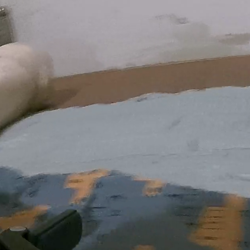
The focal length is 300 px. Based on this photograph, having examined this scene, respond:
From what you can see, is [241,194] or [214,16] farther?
[214,16]

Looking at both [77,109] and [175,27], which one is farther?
[175,27]

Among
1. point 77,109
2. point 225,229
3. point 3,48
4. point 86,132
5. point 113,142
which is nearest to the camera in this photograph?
point 225,229

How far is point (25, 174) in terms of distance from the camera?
1.765 feet

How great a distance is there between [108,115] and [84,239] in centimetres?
44.5

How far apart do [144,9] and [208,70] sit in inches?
21.31

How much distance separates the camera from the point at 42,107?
1.089 m

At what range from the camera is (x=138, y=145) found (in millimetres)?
522

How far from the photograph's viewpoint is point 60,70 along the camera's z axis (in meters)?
1.838

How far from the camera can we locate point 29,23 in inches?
70.29

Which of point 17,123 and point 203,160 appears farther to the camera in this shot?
point 17,123

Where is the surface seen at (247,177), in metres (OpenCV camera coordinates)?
(0.150, 0.064, 0.340)

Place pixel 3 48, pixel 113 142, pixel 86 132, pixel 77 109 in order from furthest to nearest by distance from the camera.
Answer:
pixel 3 48
pixel 77 109
pixel 86 132
pixel 113 142

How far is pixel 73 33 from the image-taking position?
168.4 cm

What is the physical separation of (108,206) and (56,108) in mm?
864

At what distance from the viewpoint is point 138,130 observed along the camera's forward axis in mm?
585

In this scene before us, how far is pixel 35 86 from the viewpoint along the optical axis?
100.2 centimetres

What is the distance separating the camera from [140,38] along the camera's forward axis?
1524 millimetres

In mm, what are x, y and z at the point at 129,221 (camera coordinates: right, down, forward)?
(2, 100, 299)

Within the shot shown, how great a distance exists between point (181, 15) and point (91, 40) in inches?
21.55

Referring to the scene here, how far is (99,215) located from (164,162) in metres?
0.153

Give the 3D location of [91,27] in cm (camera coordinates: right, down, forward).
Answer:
(-20.0, -55.0, 161.8)

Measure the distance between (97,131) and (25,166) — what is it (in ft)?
0.559
